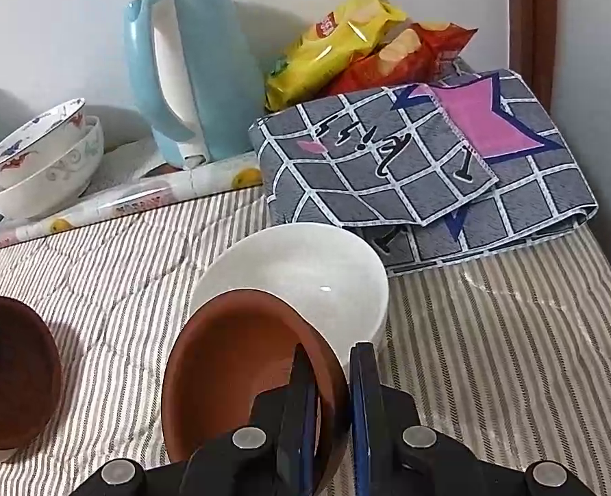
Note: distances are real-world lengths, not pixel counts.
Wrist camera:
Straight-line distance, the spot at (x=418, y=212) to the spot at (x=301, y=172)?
97 mm
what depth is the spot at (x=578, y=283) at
271 mm
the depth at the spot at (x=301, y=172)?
323 mm
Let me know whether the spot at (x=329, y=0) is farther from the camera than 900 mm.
nope
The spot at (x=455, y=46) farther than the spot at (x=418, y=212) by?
59 mm
